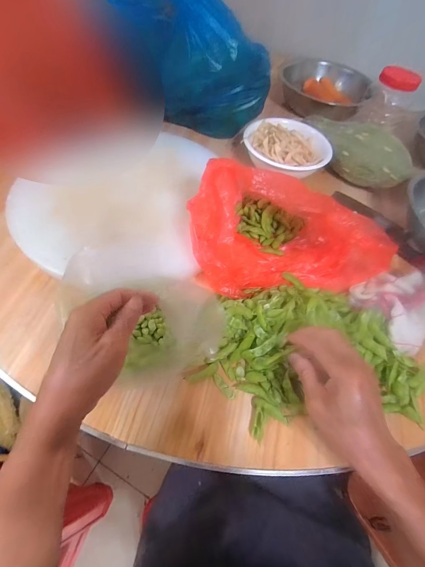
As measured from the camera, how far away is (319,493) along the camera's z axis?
38.5 centimetres

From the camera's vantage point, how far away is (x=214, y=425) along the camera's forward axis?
0.357 metres

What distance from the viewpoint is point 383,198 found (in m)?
0.622

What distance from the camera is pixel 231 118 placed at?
0.664m

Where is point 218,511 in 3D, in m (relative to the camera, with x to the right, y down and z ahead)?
(0.008, 0.316, 0.384)

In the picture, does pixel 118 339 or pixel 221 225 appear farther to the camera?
pixel 221 225

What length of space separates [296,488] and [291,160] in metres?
0.598

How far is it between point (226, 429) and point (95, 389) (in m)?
0.195

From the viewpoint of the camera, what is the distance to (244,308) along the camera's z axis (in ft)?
1.371

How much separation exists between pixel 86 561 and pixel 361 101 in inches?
59.01

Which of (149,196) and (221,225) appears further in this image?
(149,196)

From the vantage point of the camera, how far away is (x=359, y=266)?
47.8cm

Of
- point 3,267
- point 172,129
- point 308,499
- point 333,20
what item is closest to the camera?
point 308,499

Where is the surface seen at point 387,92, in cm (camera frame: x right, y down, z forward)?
(42.8, -46.5, 67.3)

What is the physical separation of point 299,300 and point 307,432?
180 millimetres

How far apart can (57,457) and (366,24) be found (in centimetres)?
194.8

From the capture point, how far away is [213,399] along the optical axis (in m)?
0.372

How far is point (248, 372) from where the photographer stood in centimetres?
39.1

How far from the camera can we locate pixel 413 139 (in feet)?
2.442

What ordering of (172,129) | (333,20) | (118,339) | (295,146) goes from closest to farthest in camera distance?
(118,339), (295,146), (172,129), (333,20)

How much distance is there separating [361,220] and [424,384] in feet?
0.856

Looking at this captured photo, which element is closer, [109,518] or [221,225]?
[221,225]

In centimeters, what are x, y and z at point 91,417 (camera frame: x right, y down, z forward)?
(-14.9, 16.4, 33.8)
